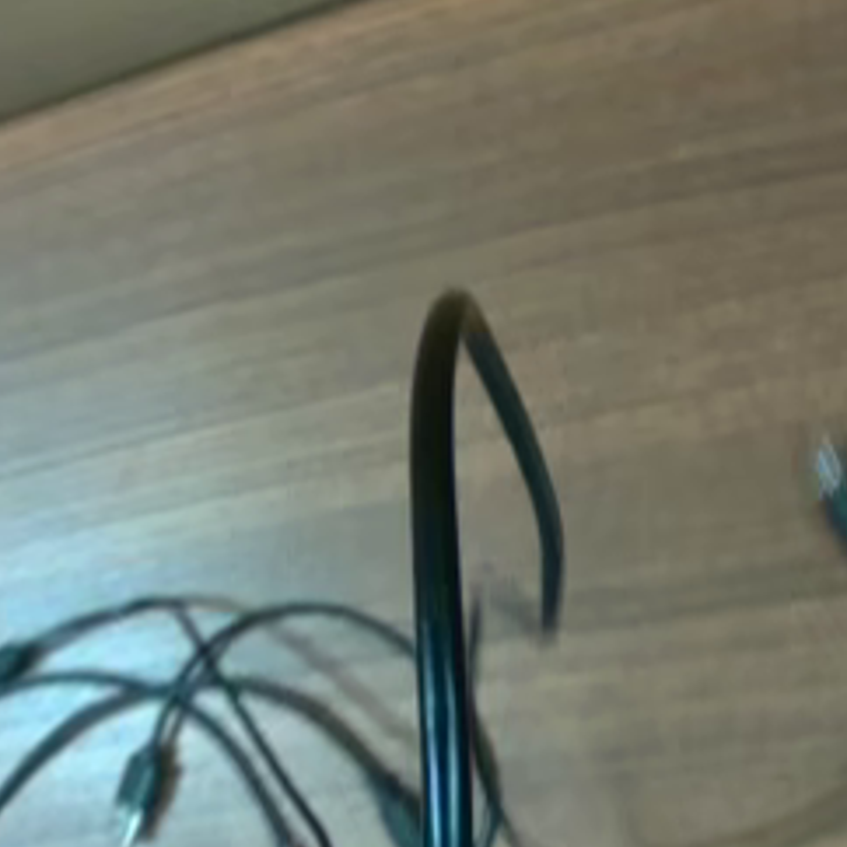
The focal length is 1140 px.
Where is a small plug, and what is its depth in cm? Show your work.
Pixel: (141, 799)
Opposite edges: (127, 846), (157, 741)
Span in pixels = √((157 - 127)² + (846 - 741)²) = 109 px
Actual span ≈ 3.8 cm
Distance from the camera = focal length · actual span / span in pixels = 1140 · 3.8 / 109 = 39.7 cm
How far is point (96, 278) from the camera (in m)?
0.422
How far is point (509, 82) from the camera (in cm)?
38.4
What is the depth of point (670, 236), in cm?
36.2
